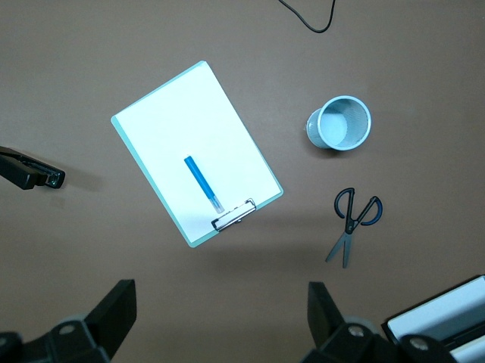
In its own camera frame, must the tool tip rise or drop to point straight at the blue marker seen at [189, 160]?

up

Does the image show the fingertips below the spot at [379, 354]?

Nope

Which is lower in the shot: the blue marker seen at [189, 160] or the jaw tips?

The jaw tips

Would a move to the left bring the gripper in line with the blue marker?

Yep

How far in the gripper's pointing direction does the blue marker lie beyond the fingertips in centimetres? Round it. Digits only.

42

